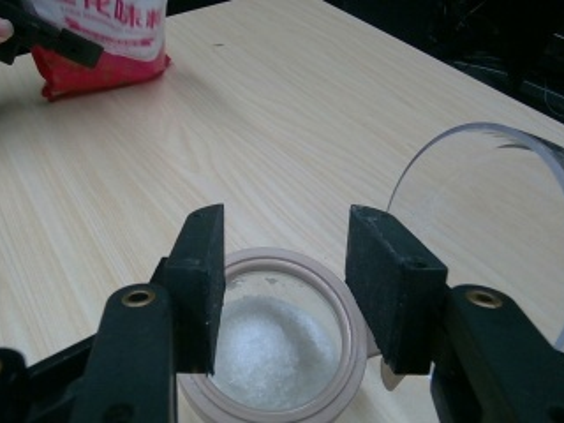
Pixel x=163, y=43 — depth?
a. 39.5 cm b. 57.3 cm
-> a
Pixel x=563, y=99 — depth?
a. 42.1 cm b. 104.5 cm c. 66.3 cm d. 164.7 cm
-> d
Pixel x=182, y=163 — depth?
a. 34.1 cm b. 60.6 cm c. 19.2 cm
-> a
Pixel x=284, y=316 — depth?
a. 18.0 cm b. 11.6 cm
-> a
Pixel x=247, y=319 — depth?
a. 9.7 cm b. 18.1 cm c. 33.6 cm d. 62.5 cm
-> b
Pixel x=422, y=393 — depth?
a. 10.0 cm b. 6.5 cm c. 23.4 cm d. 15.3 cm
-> c
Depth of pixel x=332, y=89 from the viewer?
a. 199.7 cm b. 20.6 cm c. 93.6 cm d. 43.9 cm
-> d
